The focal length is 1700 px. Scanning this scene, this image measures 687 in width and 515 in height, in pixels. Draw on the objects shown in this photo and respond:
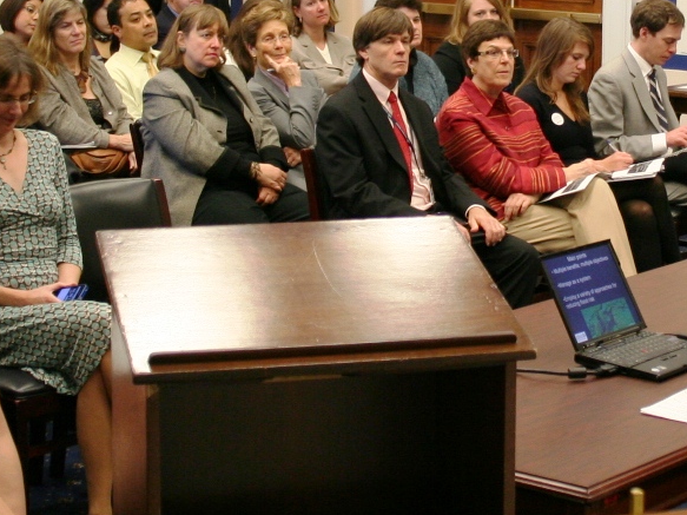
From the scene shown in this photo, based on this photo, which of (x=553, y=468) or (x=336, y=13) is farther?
(x=336, y=13)

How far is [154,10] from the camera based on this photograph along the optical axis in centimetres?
844

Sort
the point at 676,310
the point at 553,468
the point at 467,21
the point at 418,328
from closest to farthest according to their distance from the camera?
the point at 418,328 < the point at 553,468 < the point at 676,310 < the point at 467,21

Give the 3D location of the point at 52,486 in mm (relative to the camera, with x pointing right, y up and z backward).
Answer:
(-755, -596, -4663)

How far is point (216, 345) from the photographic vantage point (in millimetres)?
1841

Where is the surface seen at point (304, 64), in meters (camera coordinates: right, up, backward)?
(-0.16, 0.79, -6.99)

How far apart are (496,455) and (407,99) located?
3.56m

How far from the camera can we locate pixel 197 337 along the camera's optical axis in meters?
1.88

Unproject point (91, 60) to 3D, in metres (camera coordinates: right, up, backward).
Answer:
(-0.91, 0.72, -6.33)

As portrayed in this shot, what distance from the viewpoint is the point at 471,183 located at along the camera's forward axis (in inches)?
222

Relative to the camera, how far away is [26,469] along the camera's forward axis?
15.2ft

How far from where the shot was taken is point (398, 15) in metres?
5.34

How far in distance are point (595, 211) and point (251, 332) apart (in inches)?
152

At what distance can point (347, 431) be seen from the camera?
2.26m

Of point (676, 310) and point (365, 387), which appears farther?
point (676, 310)

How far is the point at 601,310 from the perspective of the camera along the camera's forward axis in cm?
342

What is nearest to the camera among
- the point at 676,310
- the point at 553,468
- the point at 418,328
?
the point at 418,328

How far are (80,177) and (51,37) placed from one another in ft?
2.21

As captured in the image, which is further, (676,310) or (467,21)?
(467,21)

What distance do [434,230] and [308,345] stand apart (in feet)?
1.99

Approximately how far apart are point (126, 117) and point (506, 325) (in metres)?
4.58

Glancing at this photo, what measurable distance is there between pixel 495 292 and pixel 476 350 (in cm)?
20

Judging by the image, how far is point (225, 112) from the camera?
5.88 metres
